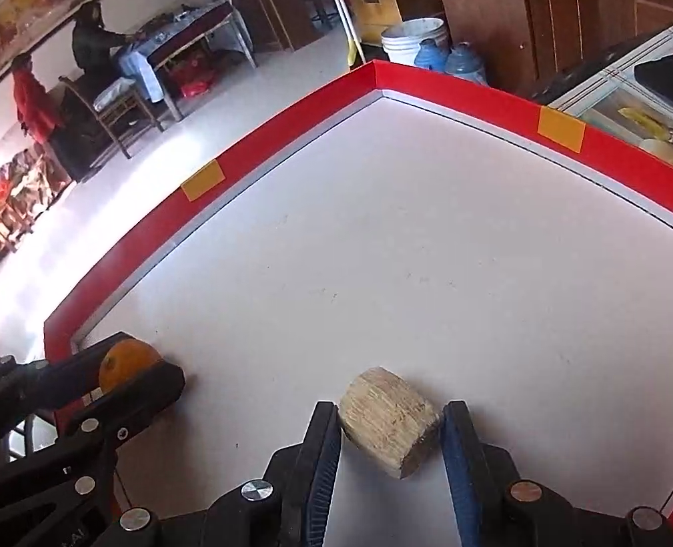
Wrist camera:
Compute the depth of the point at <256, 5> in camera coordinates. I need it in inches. Roughly 121.8 inches.
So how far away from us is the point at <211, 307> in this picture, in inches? Roughly 7.5 inches.
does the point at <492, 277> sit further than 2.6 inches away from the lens Yes.
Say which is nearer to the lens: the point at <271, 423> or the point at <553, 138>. The point at <271, 423>.
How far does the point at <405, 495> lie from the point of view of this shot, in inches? Roughly 4.4 inches.
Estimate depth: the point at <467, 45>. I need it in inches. Roughly 51.6 inches.
